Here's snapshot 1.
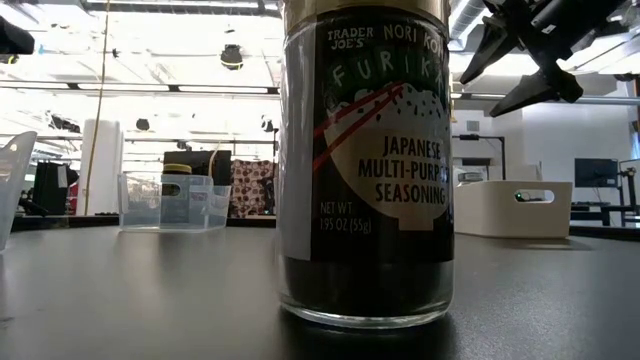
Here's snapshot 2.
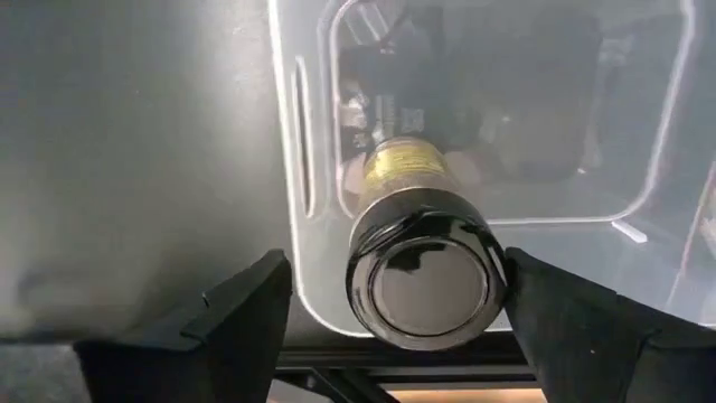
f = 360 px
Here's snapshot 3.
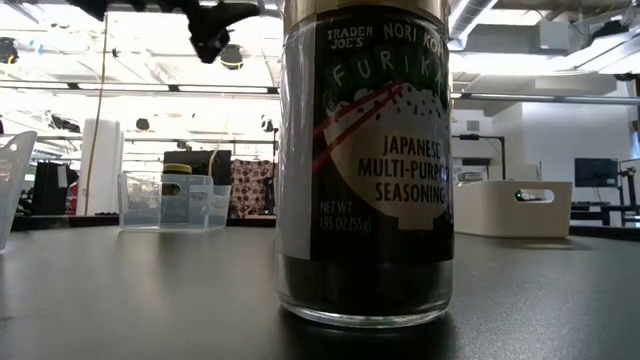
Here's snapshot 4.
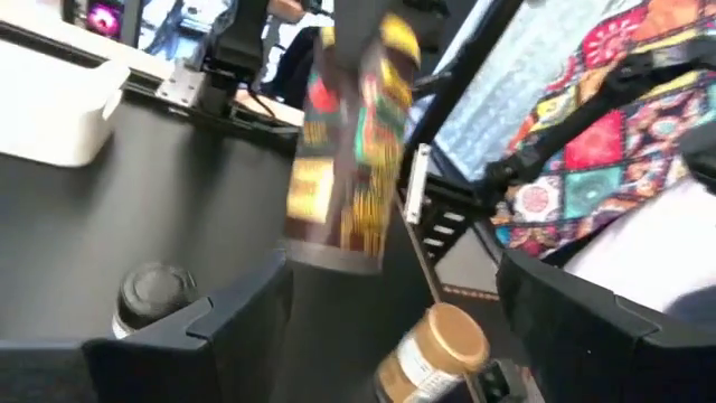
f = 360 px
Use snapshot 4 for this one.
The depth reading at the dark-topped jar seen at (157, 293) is 225 mm.
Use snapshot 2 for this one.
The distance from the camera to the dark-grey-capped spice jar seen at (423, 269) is 94 mm.
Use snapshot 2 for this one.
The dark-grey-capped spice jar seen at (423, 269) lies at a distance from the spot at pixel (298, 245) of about 133 mm.
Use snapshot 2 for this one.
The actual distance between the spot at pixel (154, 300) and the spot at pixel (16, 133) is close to 118 mm.
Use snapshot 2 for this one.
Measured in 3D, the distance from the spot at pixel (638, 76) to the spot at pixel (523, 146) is 64 mm.
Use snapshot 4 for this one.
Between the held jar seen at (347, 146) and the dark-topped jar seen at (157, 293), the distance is 160 mm.
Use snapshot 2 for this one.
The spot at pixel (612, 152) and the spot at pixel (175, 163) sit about 239 mm from each other.
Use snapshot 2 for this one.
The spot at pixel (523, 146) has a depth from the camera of 193 mm.
